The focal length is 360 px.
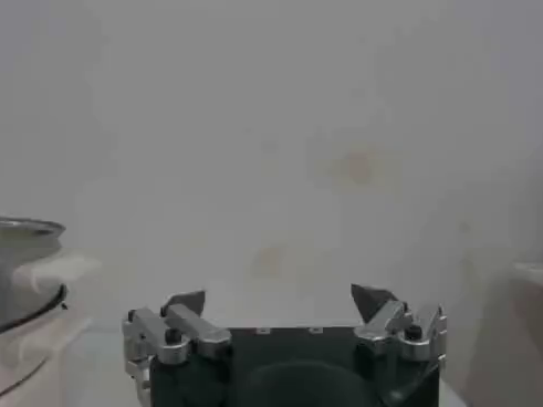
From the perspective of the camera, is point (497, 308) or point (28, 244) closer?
point (28, 244)

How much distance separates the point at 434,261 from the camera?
676 mm

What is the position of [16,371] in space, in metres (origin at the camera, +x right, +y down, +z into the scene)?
(-0.230, 0.150, 0.313)

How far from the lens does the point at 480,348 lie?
0.697 m

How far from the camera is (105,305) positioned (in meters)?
0.647

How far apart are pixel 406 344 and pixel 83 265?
33.1 centimetres

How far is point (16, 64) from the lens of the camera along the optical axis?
61.4 centimetres

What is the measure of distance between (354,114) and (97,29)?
46.9 centimetres

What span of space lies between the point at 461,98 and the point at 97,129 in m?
0.650

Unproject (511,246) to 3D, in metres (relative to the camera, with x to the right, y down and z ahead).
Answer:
(0.453, 0.080, 0.683)

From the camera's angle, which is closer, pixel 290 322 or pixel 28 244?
pixel 28 244

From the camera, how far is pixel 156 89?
2.049 ft

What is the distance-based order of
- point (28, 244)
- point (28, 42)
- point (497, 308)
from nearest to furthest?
point (28, 244)
point (28, 42)
point (497, 308)

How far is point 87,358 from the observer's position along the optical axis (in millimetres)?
546

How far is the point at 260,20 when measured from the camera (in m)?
0.623

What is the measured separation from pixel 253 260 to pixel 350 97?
336mm

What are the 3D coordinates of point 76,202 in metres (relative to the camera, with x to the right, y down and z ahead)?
(-0.348, -0.001, 0.634)

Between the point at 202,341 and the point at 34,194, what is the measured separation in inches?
25.56

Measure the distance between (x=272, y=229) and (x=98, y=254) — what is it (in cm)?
31.7

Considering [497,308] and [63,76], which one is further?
[497,308]

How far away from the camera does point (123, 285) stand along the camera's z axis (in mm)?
646

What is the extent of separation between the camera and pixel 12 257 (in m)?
0.303

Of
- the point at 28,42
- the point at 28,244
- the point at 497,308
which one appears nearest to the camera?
the point at 28,244
